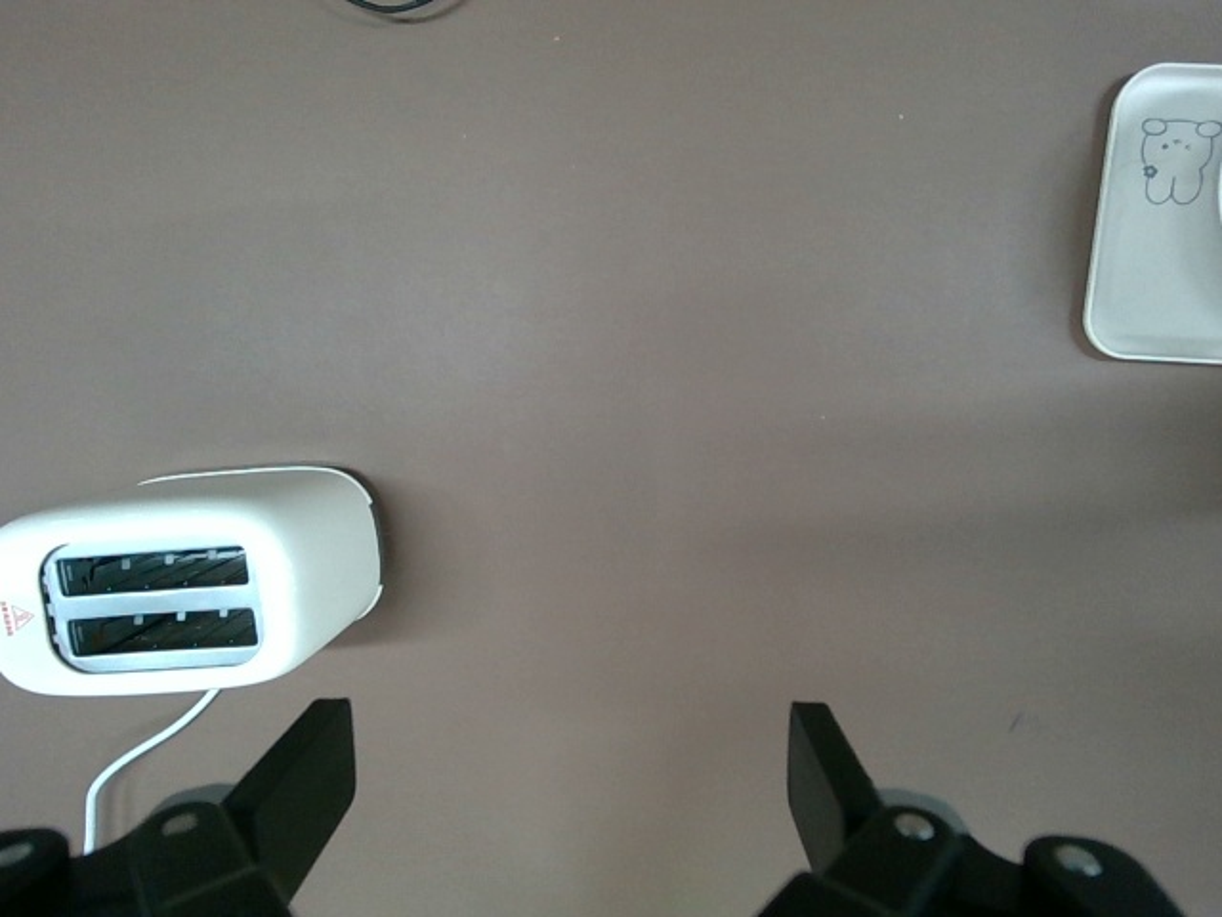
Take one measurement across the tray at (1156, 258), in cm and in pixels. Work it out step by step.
True size ≈ 22.3 cm
Opposite edges: (1153, 65), (1153, 360)
Size in the image = 360 − 65 = 295 px
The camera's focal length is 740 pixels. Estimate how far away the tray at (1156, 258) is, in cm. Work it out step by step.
Distance from the camera = focal length × true size / size in the image = 740 × 22.3 / 295 = 55.9 cm
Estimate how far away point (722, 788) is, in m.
0.646
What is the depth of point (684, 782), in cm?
64.6
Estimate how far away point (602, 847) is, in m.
0.656
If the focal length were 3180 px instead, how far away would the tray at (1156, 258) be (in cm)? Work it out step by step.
Distance from the camera = focal length × true size / size in the image = 3180 × 22.3 / 295 = 240.4 cm
